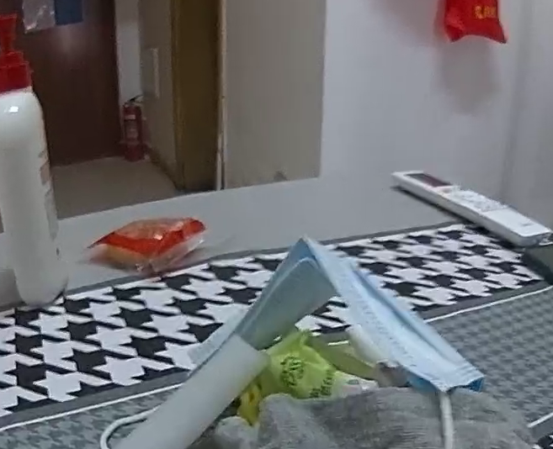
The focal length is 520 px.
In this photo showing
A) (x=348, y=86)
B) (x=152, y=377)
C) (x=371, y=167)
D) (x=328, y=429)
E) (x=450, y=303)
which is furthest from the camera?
(x=371, y=167)

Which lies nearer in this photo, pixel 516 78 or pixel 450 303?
pixel 450 303

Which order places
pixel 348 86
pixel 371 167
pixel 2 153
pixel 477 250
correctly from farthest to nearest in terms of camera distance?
pixel 371 167 > pixel 348 86 > pixel 477 250 > pixel 2 153

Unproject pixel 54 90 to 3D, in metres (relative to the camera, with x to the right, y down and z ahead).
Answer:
(-1.569, -1.041, 3.446)

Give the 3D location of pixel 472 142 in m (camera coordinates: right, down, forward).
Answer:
(0.654, -0.301, 1.661)

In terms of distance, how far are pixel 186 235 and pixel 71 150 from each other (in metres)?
3.606

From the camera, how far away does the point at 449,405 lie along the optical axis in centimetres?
17.1

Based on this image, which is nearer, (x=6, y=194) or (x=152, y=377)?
(x=152, y=377)

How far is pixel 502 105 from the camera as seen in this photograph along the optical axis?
166.1cm

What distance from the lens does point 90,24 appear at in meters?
3.399

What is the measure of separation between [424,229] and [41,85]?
3.595m

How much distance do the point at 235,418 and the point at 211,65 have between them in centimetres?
269.8

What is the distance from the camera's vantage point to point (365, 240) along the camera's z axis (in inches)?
17.27

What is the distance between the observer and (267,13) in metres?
1.638

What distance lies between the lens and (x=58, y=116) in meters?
3.524

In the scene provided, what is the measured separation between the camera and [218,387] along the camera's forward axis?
207 mm

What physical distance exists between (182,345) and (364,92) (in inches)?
49.93

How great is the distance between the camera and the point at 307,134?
151.0 centimetres

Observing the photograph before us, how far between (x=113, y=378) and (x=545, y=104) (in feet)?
6.333

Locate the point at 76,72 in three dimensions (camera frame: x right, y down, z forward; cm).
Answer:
(-141.6, -116.5, 348.0)

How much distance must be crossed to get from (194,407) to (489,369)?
0.572 feet

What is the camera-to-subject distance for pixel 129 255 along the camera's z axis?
0.378 metres
